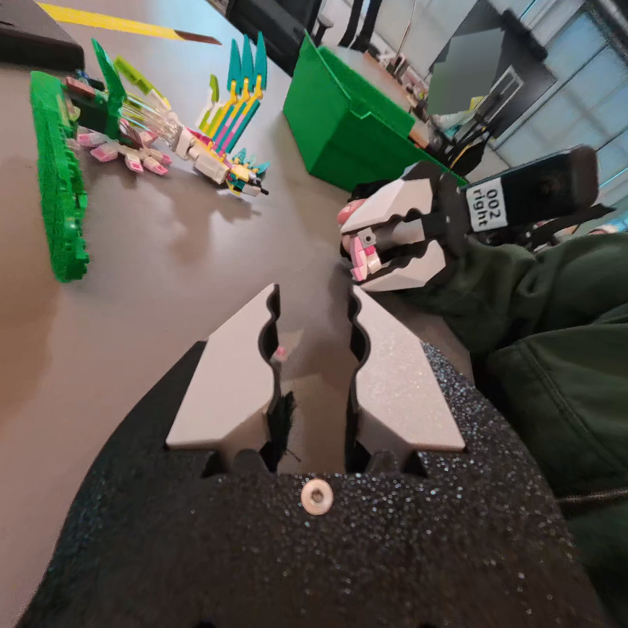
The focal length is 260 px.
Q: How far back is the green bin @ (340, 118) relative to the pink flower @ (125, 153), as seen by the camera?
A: 11.3cm
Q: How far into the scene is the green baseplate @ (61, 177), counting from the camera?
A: 10.7cm
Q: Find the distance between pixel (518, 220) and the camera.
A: 21.1cm
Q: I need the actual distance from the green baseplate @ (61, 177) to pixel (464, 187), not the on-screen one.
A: 28.0cm
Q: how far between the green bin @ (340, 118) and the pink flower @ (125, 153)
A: 23.8cm
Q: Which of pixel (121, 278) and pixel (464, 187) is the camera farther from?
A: pixel (464, 187)
